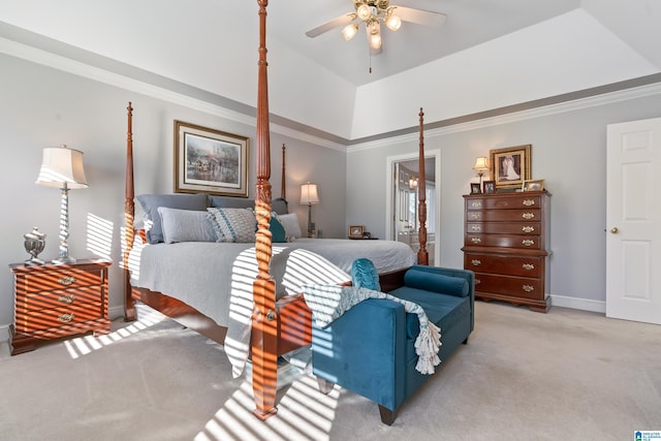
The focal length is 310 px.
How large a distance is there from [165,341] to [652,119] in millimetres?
5116

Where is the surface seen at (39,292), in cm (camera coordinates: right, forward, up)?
(-223, 241, -55)

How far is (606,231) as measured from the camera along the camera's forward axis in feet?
11.3

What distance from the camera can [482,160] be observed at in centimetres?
418

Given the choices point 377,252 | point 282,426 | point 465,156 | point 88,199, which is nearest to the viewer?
point 282,426

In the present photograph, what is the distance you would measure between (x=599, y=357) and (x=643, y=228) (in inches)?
70.1

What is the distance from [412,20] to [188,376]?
3.15 metres

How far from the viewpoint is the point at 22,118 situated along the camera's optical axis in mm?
2666

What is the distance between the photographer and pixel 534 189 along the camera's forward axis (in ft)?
12.6

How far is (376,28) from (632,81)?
2776 millimetres

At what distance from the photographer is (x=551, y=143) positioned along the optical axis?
3.94m

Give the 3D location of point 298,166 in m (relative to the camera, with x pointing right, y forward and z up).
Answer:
(-0.51, 5.06, 0.86)

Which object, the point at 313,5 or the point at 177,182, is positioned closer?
the point at 313,5

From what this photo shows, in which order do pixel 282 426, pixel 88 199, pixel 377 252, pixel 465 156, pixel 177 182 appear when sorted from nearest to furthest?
pixel 282 426, pixel 377 252, pixel 88 199, pixel 177 182, pixel 465 156

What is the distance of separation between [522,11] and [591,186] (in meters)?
2.12

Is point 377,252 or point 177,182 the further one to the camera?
point 177,182

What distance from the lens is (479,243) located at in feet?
13.3

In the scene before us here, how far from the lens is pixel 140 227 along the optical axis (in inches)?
124

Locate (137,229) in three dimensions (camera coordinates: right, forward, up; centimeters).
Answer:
(-193, 315, -9)

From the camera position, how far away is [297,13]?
123 inches

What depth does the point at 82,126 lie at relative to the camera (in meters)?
2.97

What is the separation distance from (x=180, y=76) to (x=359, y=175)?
3.38 metres

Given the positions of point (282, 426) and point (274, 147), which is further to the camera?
point (274, 147)
